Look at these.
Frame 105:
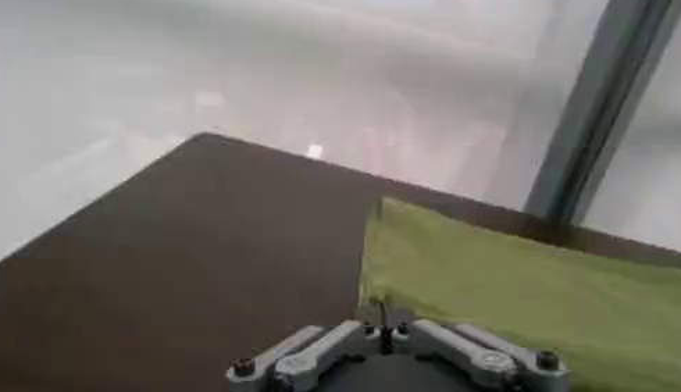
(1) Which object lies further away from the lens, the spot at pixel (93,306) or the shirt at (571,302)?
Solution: the shirt at (571,302)
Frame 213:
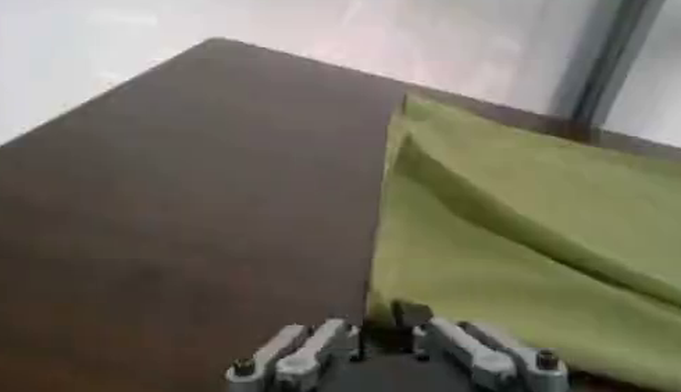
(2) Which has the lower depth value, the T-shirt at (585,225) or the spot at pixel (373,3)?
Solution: the T-shirt at (585,225)
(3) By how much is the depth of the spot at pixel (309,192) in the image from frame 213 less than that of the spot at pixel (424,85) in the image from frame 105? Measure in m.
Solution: 0.36m
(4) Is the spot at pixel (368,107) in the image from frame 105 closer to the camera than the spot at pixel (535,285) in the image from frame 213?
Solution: no
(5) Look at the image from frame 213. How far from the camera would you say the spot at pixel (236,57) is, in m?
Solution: 0.55m
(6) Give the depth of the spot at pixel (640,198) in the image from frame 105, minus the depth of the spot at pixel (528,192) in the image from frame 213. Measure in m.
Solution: 0.35m
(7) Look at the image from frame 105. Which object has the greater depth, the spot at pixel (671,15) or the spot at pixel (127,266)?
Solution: the spot at pixel (671,15)
